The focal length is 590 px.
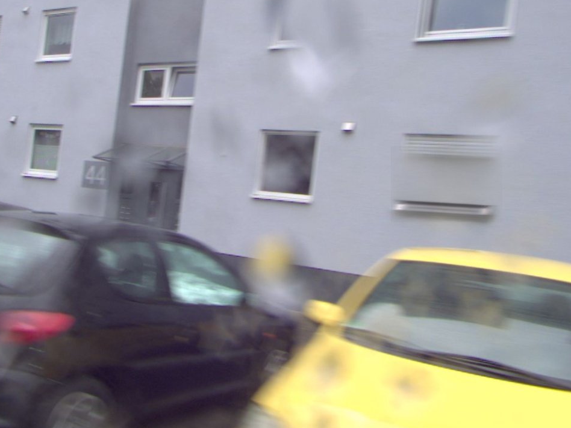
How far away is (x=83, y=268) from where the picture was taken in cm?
329

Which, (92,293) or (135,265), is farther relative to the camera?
(135,265)

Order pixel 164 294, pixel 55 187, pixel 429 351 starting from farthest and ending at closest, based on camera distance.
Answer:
1. pixel 55 187
2. pixel 429 351
3. pixel 164 294

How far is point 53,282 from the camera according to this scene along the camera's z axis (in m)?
3.13

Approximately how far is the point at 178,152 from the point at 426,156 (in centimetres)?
518

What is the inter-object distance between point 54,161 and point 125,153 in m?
2.26

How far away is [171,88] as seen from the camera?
509 inches

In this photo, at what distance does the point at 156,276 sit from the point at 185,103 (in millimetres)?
9225

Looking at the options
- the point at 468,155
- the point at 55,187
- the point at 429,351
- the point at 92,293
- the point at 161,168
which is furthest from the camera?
the point at 55,187

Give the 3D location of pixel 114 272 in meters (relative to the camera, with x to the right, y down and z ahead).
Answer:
(-1.05, 0.34, 3.55)

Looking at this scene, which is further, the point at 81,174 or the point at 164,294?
the point at 81,174

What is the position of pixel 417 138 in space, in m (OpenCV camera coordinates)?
(2.14, -1.18, 10.12)

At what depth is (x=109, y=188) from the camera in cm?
1304

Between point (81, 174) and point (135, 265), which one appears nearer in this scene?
point (135, 265)

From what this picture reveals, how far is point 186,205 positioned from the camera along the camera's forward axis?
11995 millimetres

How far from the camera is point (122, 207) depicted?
43.5 ft

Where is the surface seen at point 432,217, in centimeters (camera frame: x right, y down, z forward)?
(233, 5, 986)

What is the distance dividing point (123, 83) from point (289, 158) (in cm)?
426

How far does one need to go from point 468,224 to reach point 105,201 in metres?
7.69

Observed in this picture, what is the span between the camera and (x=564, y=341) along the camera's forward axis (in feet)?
12.3

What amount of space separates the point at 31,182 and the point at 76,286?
12.0 meters

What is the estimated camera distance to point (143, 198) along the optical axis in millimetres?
12991

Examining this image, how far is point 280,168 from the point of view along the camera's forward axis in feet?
48.1
